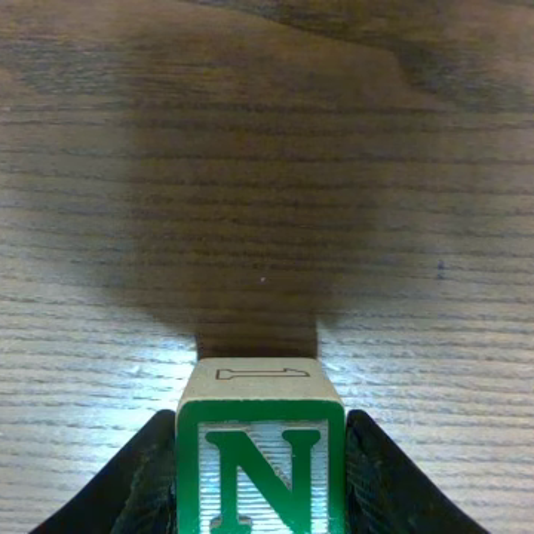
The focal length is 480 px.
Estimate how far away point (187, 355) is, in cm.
11.7
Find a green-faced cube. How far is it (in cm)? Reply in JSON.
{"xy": [261, 416], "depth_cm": 8.2}
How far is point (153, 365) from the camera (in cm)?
11.8
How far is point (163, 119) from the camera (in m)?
0.103
